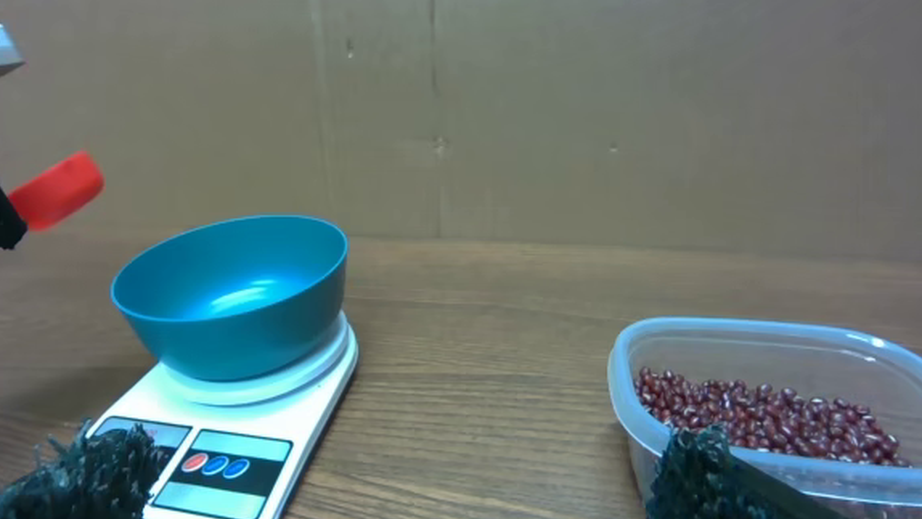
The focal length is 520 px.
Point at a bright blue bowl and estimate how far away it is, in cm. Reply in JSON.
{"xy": [227, 296], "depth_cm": 44.9}
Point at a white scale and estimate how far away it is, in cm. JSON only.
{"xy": [241, 429], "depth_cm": 33.6}
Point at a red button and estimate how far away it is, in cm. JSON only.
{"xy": [198, 460], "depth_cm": 31.8}
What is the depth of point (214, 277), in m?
0.447
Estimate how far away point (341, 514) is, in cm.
29.9
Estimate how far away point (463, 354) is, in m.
0.431
